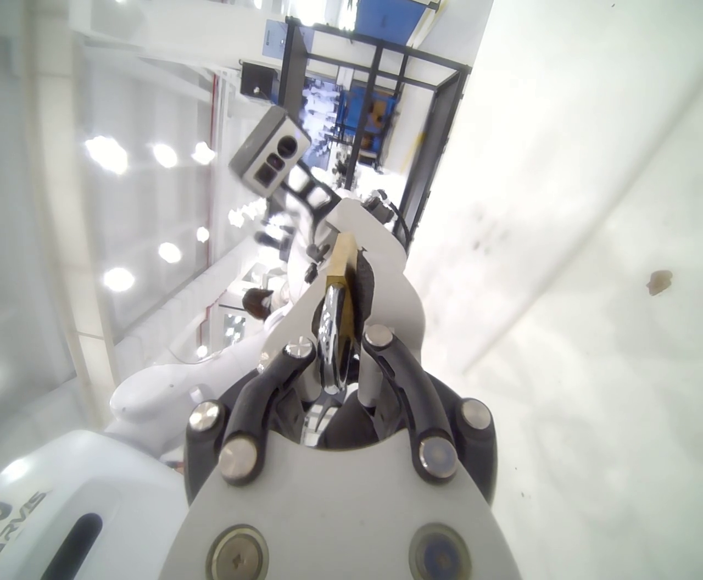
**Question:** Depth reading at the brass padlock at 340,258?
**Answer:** approx. 11.8 cm

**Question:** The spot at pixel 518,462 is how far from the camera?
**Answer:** approx. 19.7 cm

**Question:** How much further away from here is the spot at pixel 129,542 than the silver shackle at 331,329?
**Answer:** approx. 12.6 cm

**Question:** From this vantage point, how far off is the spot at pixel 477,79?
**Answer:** approx. 39.8 cm

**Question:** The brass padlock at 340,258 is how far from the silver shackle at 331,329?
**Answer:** approx. 3.7 cm

